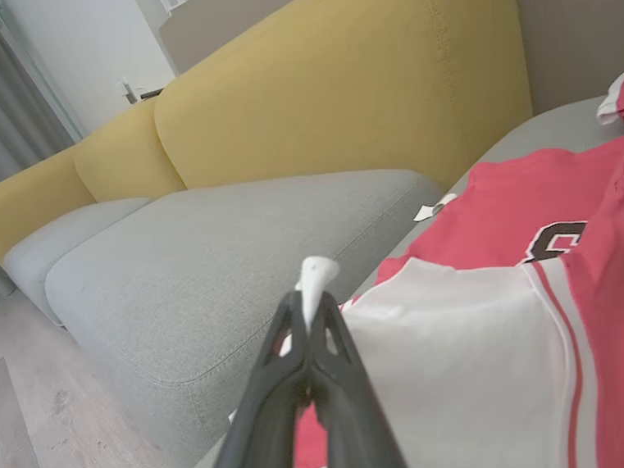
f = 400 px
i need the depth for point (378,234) ~571 mm
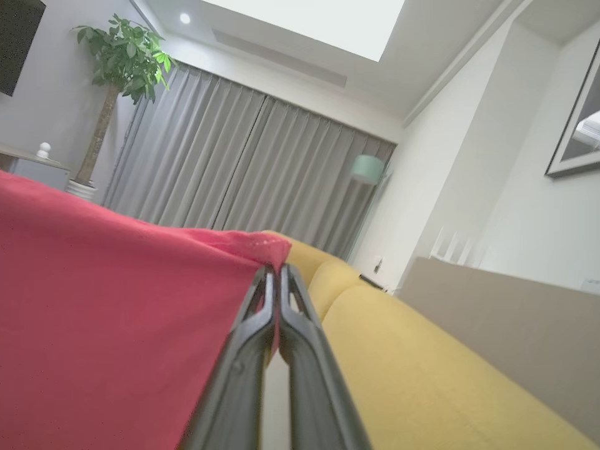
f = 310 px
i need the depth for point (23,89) ~2190 mm
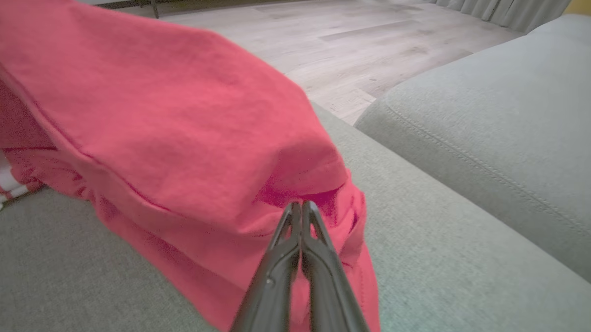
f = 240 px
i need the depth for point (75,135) ~90 mm
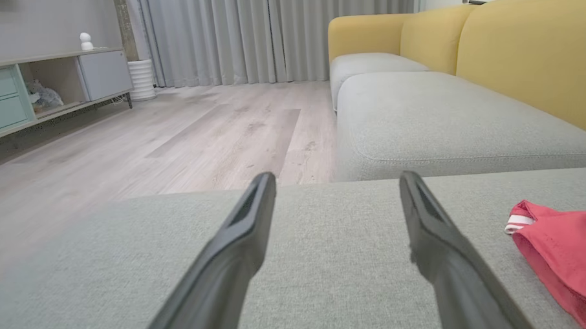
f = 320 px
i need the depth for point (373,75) ~1348 mm
